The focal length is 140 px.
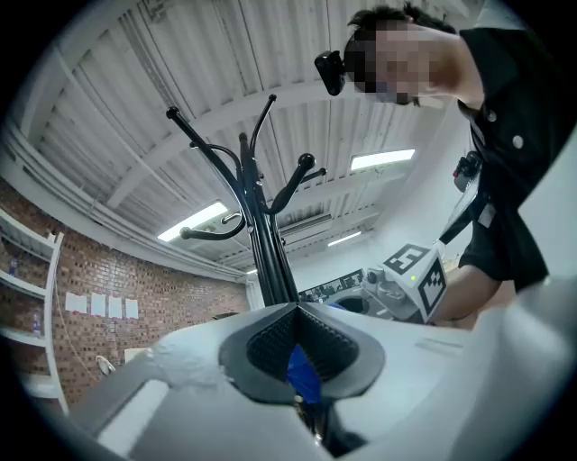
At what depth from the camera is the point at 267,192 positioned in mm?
2333

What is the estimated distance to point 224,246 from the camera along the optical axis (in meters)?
3.378

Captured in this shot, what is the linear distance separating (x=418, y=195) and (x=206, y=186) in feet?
13.996

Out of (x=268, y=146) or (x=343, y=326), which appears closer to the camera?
(x=343, y=326)

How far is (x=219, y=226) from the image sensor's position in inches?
100.87

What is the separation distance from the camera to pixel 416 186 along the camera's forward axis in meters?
2.434

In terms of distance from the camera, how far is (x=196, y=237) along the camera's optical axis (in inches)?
7.69

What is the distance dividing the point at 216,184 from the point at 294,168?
1228 millimetres

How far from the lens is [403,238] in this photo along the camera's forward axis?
3425 millimetres

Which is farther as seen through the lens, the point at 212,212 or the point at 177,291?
the point at 177,291

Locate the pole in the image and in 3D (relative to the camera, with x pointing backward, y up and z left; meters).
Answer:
(270, 261), at (-0.188, -0.036, 0.033)

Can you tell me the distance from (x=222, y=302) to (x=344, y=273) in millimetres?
4335

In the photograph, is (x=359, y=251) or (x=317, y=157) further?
(x=359, y=251)

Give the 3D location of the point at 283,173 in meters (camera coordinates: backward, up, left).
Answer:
(-2.079, 1.016, 0.178)

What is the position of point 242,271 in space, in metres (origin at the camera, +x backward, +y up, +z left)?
(-4.526, -1.253, 1.811)

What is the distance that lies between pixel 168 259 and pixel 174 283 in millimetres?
508

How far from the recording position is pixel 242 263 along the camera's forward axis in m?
4.110

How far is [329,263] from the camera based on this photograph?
16.783 ft
